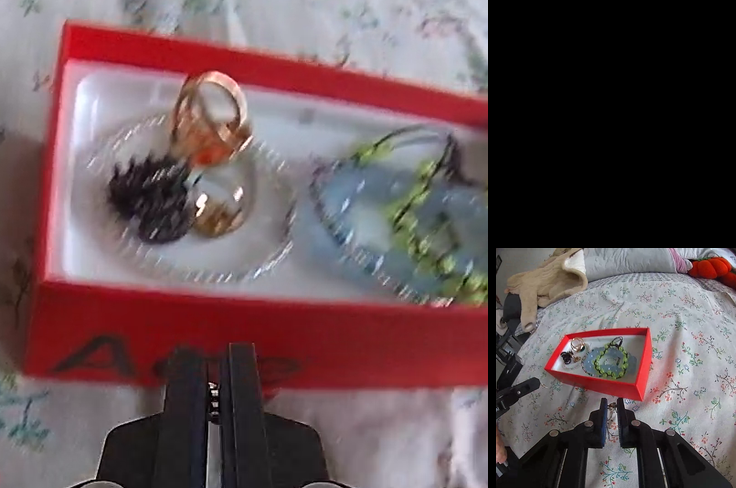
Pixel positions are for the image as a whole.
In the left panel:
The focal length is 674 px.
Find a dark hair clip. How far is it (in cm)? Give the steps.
Pixel: (149, 197)
Opposite edges: (146, 156), (153, 245)
Span in the image = √((153 − 146)² + (245 − 156)²) = 89 px
True span ≈ 2.5 cm
Distance = focal length × true span ÷ span in the image = 674 × 2.5 ÷ 89 = 18.9 cm
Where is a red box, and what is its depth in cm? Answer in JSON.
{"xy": [310, 351], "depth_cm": 17.9}
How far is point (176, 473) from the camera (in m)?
0.08
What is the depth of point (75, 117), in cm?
19.6
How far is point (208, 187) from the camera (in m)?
0.20
